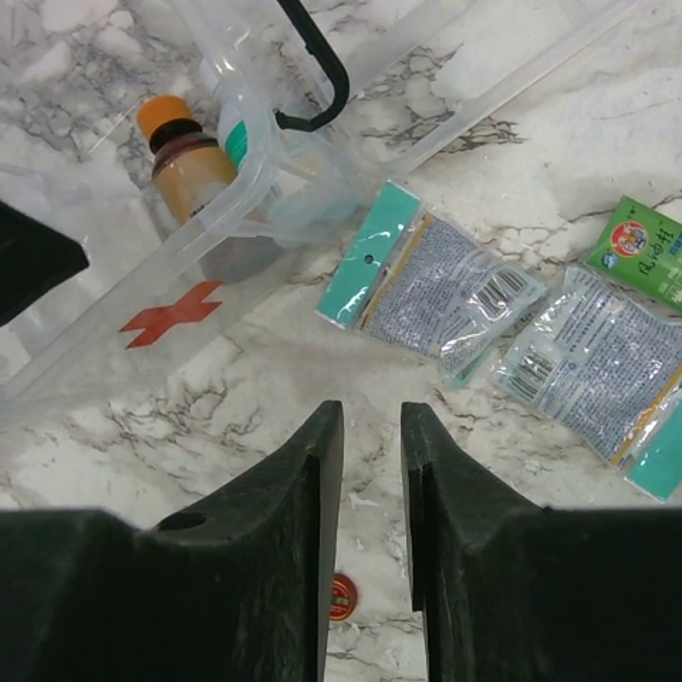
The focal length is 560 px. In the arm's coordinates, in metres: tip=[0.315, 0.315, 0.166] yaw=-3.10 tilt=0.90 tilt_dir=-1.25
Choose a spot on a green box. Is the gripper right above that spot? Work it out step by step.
Green box: pixel (648, 252)
Spot straight below the gripper: (474, 369)
Offset right in the image: about 0.080 m
Offset up in the image: about 0.055 m
Image right, in the arm's axes = (cos(yaw), sin(yaw)) = (cos(-3.10), sin(-3.10)) = (-0.999, -0.042)
Image up, in the arm's axes = (-sin(yaw), cos(yaw)) = (0.042, -0.999)
Move = offset right * image right + offset up * image up = 0.080 * (-0.999, -0.042) + 0.055 * (0.042, -0.999) = (-0.078, -0.058) m
Target = tip + move = (0.315, 0.315) + (-0.078, -0.058) = (0.237, 0.257) m
Length of the move = sqrt((-0.078)^2 + (-0.058)^2) = 0.097 m
Lined up (within 0.02 m)? 0.097 >= 0.02, so no
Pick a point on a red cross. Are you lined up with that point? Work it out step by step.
Red cross: pixel (191, 309)
Spot straight below the gripper: (474, 369)
Offset right in the image: about -0.128 m
Offset up in the image: about 0.032 m
Image right, in the arm's axes = (cos(yaw), sin(yaw)) = (cos(-3.10), sin(-3.10)) = (-0.999, -0.042)
Image up, in the arm's axes = (-sin(yaw), cos(yaw)) = (0.042, -0.999)
Move = offset right * image right + offset up * image up = -0.128 * (-0.999, -0.042) + 0.032 * (0.042, -0.999) = (0.129, -0.027) m
Target = tip + move = (0.315, 0.315) + (0.129, -0.027) = (0.444, 0.288) m
Length of the move = sqrt(0.129^2 + (-0.027)^2) = 0.132 m
Lined up (within 0.02 m)? 0.132 >= 0.02, so no
